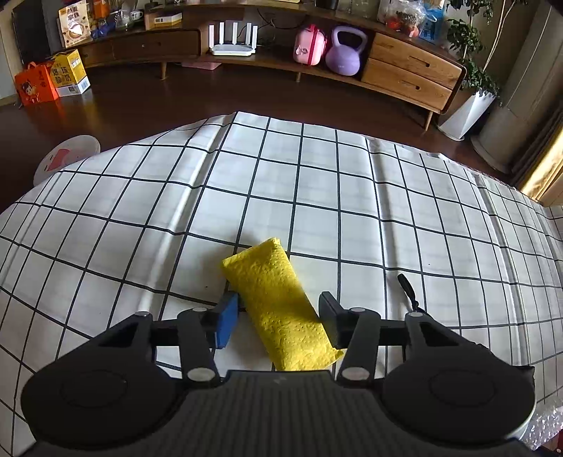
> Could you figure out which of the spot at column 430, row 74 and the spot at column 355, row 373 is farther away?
Comparing how far the spot at column 430, row 74 and the spot at column 355, row 373 are from the camera, the farther is the spot at column 430, row 74.
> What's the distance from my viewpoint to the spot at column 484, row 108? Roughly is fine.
From the lens, the spot at column 484, row 108 is about 1059 mm away.
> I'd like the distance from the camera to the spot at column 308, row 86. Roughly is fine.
Relative to the camera, the spot at column 308, row 86 sits at a depth of 1348 mm.
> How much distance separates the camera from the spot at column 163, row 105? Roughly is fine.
The spot at column 163, row 105 sits 1133 mm from the camera.
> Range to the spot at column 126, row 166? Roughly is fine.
The distance between the lens and the spot at column 126, row 166 is 221 mm.
